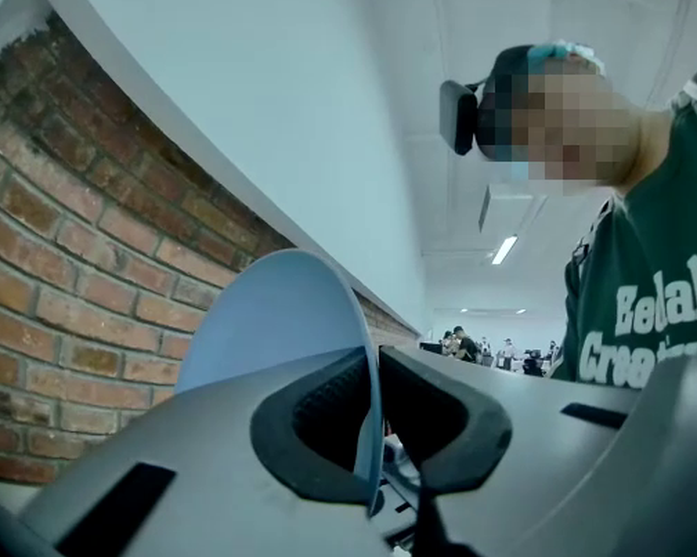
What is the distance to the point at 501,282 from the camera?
409.6 cm

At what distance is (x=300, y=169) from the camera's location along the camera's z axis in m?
0.497

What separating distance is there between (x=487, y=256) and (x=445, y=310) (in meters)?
2.101

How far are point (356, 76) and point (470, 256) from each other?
3.604 metres

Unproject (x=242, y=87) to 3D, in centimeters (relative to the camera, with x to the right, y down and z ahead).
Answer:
(-21.9, -35.9, 28.6)

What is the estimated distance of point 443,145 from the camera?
5.951 ft

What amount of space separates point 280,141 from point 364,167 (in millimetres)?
588

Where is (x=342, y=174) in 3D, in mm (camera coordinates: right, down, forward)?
(-28, -380, 708)

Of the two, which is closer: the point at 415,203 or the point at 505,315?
the point at 415,203

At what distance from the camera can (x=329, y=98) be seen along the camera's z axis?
567 millimetres

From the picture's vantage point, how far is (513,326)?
451.8cm

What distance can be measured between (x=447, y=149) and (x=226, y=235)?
2.327 m

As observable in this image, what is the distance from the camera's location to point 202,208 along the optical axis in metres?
0.414

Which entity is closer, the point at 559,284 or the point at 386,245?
the point at 386,245

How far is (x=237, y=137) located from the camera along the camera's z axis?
1.025ft

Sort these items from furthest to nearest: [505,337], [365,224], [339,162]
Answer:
[505,337] → [365,224] → [339,162]

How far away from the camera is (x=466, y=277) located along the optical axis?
14.038 ft
